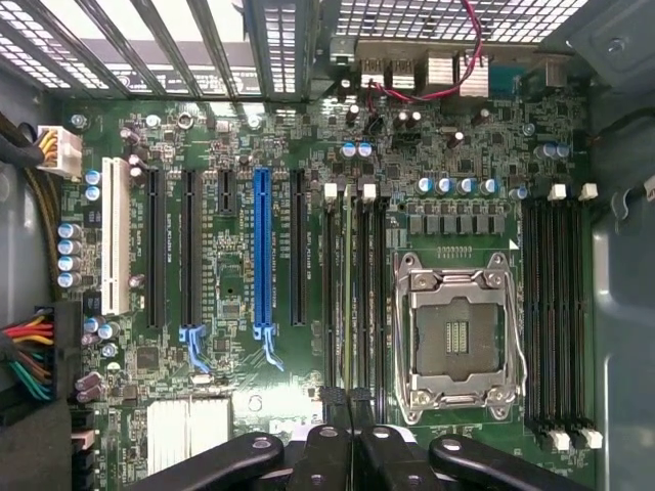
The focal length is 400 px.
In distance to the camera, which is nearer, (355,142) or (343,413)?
(343,413)

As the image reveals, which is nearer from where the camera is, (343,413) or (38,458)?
(343,413)

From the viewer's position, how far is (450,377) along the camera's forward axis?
0.24m

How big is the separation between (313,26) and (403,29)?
2.38 inches

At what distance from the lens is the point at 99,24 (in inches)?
6.35

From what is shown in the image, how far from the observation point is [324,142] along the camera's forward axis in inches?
9.60

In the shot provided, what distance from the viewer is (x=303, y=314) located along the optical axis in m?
0.24

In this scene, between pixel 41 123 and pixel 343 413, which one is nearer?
pixel 343 413

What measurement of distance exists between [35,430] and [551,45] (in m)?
0.32

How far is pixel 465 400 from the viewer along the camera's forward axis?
242 mm

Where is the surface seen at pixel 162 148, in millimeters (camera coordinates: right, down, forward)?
(-97, -60, 236)

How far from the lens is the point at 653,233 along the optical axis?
217 mm

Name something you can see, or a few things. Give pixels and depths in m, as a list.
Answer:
- green motherboard (236, 287): 0.237 m
- CPU socket (455, 339): 0.244 m

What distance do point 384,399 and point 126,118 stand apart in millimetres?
226

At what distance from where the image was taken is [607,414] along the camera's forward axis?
0.25m

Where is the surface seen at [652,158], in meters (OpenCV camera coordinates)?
(0.174, -0.049, 0.213)

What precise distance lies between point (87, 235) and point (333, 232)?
0.465ft

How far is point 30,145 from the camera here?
202 mm
